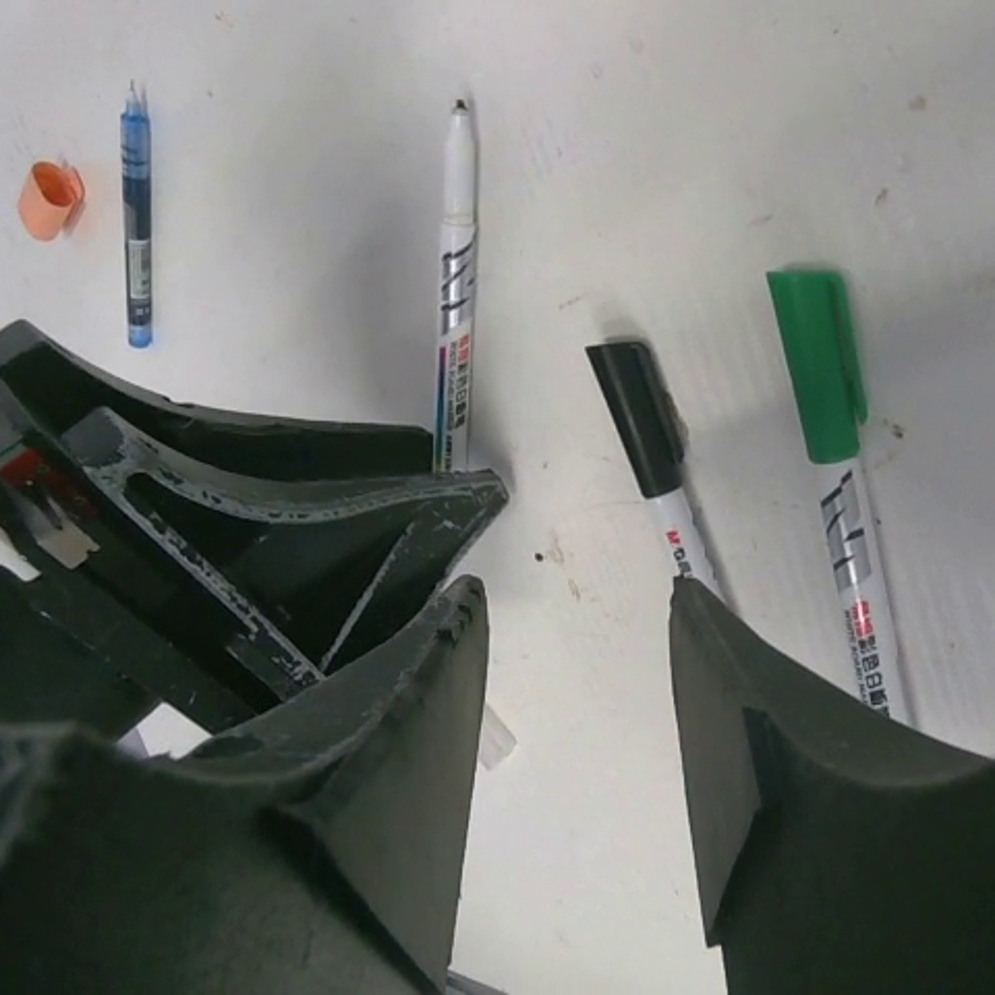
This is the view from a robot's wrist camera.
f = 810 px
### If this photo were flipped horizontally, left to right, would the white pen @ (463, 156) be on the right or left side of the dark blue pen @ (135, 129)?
Left

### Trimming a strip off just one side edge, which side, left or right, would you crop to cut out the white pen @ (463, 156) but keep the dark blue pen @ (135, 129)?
Right

